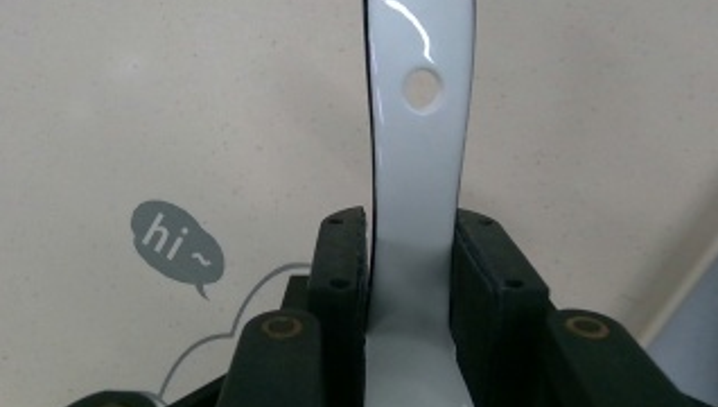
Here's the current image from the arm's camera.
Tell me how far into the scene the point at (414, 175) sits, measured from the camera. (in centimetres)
About 8.6 cm.

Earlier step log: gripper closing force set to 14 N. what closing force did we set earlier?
The gripper closing force was set to 14 N.

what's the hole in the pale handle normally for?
hanging it on a hook

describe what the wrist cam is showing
A black two-finger gripper is around a glossy pale handle with a hole in it, above a light speckled surface with a grey "hi ~" speech bubble printed on it.

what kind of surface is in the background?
light, speckled, with grey printed graphics

